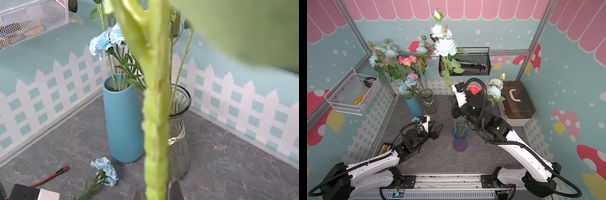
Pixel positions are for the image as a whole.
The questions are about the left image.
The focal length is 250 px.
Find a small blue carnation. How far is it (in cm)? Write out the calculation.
Pixel: (109, 166)
Edges: (97, 158), (114, 185)
Span in pixels = √((114 − 97)² + (185 − 158)²) = 32 px
Physical span ≈ 7.3 cm
Depth = focal length × physical span ÷ span in pixels = 250 × 7.3 ÷ 32 = 57.0 cm
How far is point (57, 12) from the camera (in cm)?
58.7
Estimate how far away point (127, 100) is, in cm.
56.6
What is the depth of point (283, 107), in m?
0.638
